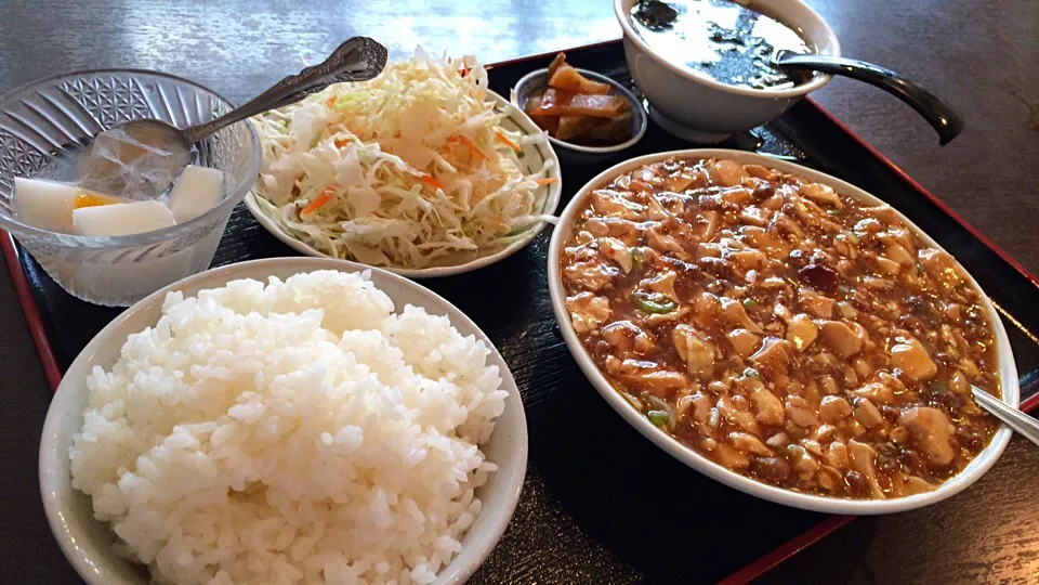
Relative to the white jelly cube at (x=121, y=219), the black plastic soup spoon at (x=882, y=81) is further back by 11.7 centimeters.
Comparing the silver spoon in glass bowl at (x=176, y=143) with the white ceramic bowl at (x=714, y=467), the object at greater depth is the silver spoon in glass bowl.
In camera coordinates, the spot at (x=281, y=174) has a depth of 41.3 centimeters.
